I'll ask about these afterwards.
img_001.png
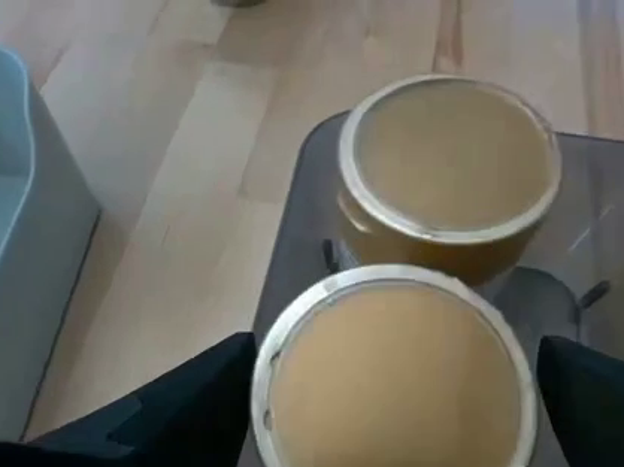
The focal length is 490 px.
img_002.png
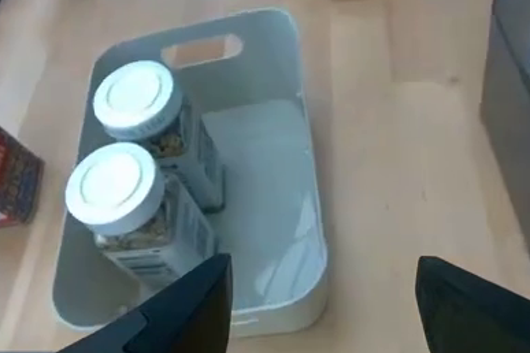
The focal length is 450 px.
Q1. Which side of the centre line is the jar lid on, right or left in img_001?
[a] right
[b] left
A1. a

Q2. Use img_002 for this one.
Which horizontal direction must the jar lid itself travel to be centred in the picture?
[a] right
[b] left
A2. a

